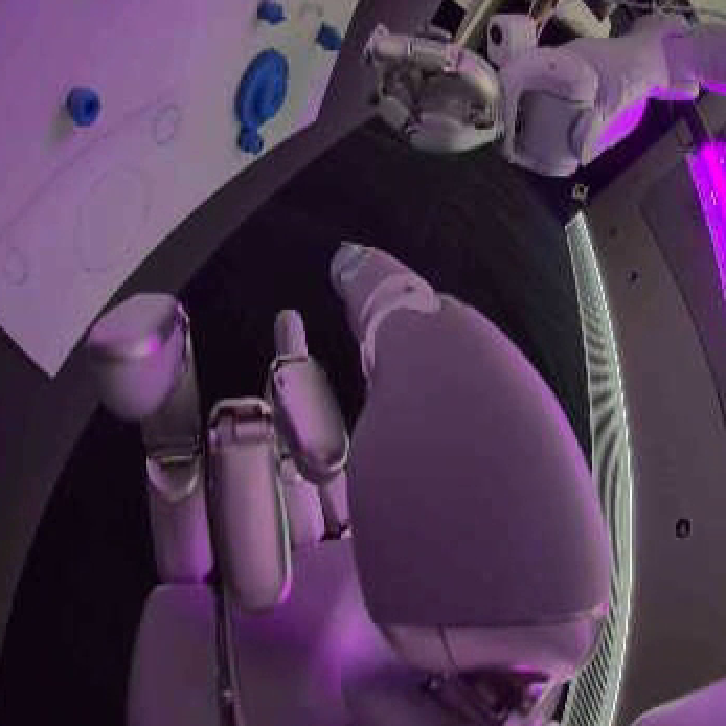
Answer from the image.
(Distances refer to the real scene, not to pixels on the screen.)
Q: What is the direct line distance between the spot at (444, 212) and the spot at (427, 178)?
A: I get 17.4 cm.
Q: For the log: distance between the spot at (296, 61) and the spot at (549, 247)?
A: approx 214.7 cm
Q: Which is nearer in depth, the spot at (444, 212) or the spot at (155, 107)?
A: I'd say the spot at (155, 107).
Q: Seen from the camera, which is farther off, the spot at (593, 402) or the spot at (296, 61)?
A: The spot at (593, 402) is more distant.
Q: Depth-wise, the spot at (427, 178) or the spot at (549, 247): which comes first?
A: Should be the spot at (427, 178).
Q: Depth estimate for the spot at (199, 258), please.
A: I'd say 30.1 cm.
